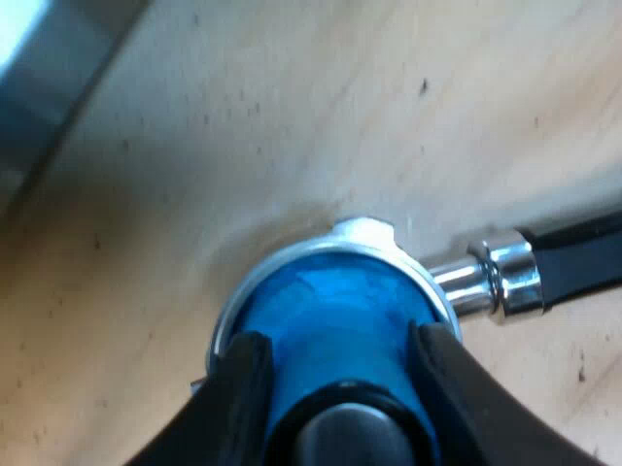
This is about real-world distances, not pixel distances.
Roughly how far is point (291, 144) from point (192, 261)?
0.044 m

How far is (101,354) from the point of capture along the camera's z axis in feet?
0.539

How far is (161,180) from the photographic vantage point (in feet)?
0.540

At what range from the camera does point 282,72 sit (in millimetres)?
168

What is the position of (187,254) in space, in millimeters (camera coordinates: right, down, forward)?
(-37, 2, 167)

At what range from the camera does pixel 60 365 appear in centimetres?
16.3

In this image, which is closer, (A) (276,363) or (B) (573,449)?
(B) (573,449)

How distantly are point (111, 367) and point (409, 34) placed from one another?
0.420ft

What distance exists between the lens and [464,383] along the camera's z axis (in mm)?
92

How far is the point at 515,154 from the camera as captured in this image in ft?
0.591

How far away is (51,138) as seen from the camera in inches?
6.23

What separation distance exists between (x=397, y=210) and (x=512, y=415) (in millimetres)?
98

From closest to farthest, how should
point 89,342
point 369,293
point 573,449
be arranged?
point 573,449
point 369,293
point 89,342

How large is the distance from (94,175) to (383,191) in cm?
8.1

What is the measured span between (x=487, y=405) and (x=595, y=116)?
13.1 cm

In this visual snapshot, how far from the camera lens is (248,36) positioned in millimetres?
166

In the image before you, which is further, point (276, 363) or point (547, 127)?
point (547, 127)

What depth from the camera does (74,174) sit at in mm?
161

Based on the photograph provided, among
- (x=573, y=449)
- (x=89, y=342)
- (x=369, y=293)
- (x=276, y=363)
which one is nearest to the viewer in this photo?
(x=573, y=449)

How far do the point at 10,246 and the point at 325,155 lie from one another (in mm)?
89

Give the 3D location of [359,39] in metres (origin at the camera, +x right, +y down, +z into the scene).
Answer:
(0.012, -0.060, 0.171)

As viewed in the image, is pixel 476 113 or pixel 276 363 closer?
pixel 276 363

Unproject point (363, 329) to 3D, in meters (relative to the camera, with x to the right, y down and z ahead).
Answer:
(0.009, 0.016, 0.113)
